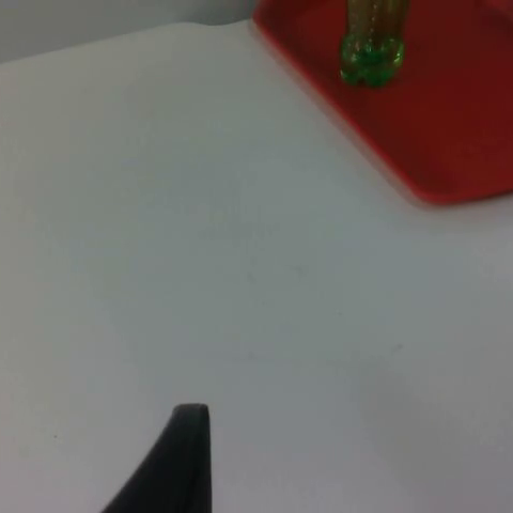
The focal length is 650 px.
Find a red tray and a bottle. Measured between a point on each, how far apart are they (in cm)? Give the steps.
Red tray: at (466, 125), depth ≈ 59.6 cm
Bottle: at (371, 52), depth ≈ 61.9 cm
Difference across the image ≈ 10.9 cm
Depth difference = 61.9 - 59.6 = 2.3 cm
Straight-line distance = sqrt(difference across the image^2 + depth difference^2) = sqrt(10.9^2 + 2.3^2) = 11.1 cm
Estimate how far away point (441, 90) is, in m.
0.631
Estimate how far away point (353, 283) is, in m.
0.493
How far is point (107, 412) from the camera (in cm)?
43.7
